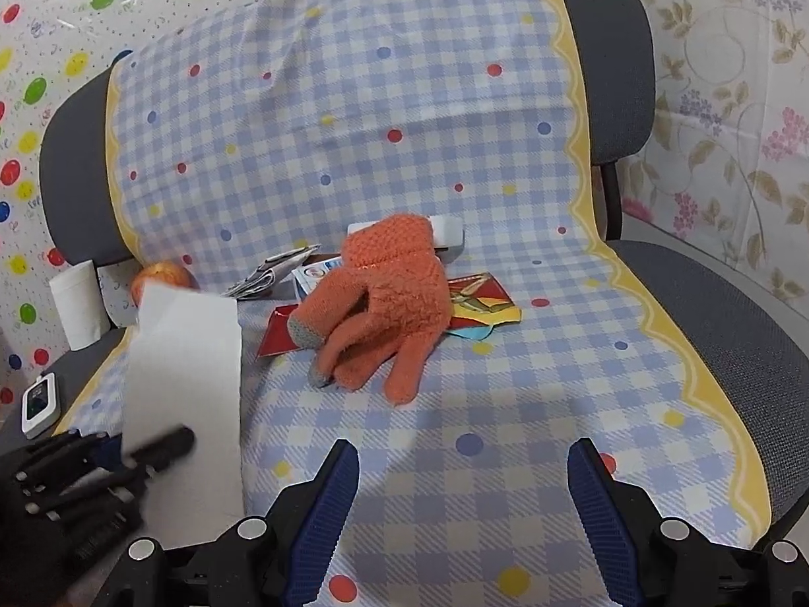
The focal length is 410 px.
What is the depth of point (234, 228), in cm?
38.8
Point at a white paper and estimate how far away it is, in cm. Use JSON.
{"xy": [184, 355], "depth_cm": 21.0}
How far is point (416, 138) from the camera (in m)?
0.38
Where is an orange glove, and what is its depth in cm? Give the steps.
Pixel: (392, 269)
Opposite edges: (322, 280), (442, 334)
Size in the image = √((442 − 322)² + (334 − 280)²) = 132 px
Actual size ≈ 8.8 cm
Distance from the camera = focal length × actual size / size in the image = 410 × 8.8 / 132 = 27.3 cm
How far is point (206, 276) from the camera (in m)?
0.43
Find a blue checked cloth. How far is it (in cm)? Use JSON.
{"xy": [462, 549], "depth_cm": 17.4}
